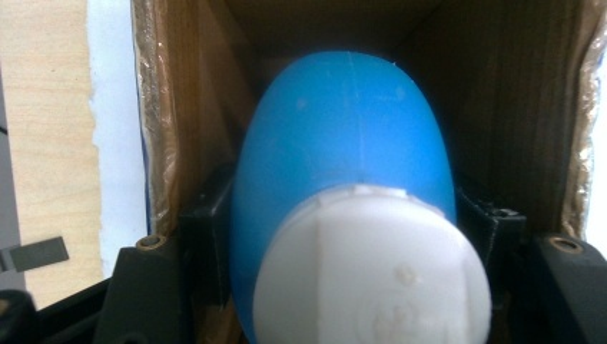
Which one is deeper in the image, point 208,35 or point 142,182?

Point 142,182

